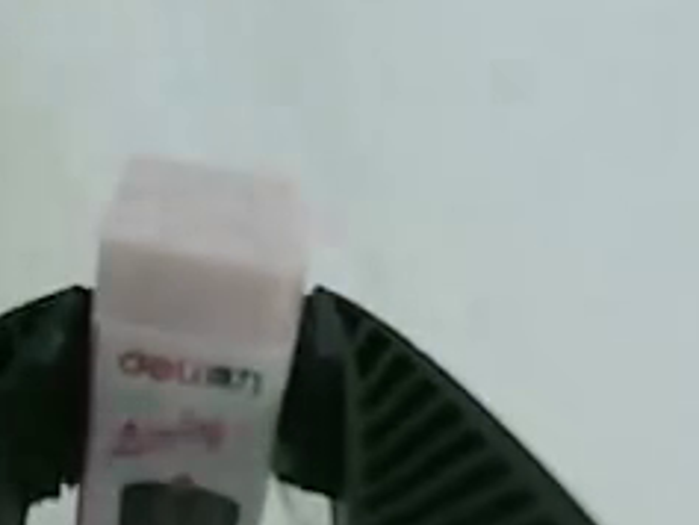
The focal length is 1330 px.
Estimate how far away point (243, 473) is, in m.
0.13
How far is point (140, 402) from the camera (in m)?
0.13
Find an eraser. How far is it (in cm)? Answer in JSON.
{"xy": [181, 479], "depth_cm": 12.9}
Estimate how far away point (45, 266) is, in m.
0.22
